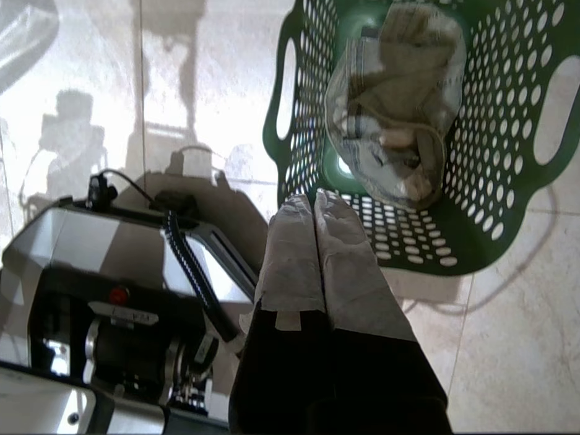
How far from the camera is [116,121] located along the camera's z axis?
77.9 cm

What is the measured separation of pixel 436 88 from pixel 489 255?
301mm

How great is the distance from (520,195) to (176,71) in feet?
1.996

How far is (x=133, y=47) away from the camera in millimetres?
739

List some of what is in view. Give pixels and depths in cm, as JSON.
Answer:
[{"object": "basket", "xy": [506, 145], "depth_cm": 48.1}]

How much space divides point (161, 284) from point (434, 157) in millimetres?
479

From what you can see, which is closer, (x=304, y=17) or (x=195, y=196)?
(x=304, y=17)

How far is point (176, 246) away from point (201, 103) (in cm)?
32.4

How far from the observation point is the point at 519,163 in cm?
45.0

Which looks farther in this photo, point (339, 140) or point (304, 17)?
point (339, 140)

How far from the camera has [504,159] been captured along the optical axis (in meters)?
0.485

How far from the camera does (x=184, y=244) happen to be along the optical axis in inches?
21.95

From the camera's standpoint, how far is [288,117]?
448 millimetres

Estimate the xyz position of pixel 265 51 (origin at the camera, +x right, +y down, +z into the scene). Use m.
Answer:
(-0.044, -0.298, 0.711)

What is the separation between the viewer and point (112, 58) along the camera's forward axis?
0.749 m

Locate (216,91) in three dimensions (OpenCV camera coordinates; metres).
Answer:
(-0.137, -0.237, 0.740)

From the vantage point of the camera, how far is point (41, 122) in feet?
2.622
